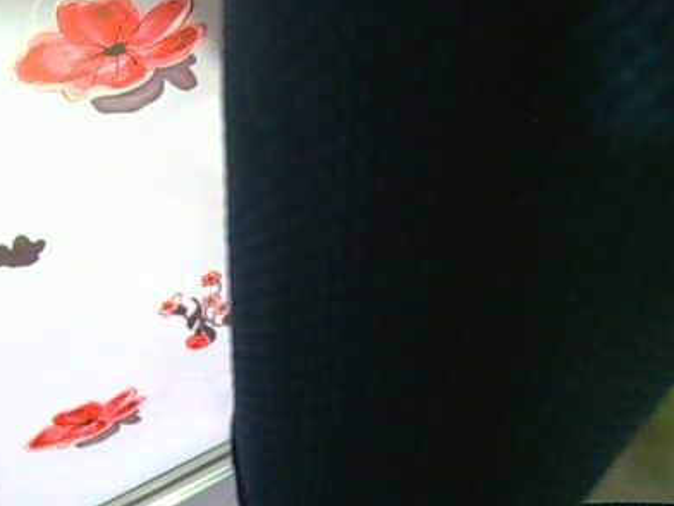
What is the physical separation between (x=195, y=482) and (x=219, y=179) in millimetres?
487

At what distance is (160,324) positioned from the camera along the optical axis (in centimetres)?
64.1

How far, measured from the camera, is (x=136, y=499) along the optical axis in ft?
2.77

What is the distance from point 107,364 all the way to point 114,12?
1.166 ft

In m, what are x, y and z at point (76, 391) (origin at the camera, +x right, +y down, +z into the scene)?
(-0.252, 0.134, 0.649)

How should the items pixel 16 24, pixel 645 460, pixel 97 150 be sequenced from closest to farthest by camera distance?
pixel 645 460, pixel 16 24, pixel 97 150

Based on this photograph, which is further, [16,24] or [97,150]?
[97,150]

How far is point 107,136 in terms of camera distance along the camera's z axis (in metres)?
0.47

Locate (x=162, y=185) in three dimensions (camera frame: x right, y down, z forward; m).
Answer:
(-0.135, -0.052, 0.522)

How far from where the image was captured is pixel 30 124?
0.43 metres

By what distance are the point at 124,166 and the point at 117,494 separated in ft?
1.70

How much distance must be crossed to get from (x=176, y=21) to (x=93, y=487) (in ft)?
1.94

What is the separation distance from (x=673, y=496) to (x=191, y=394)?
1.875ft

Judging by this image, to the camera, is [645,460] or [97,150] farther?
[97,150]

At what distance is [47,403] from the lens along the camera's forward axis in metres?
0.64

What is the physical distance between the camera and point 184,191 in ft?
1.76

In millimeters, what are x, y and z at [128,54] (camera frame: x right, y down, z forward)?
(-133, -127, 430)

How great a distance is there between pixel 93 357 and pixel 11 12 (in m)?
0.34

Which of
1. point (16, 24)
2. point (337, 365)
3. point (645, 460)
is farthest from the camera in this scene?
point (16, 24)

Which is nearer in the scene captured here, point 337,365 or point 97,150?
point 337,365

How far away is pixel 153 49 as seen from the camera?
43.6 centimetres

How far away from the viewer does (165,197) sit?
0.53 m

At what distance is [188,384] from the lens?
0.74m
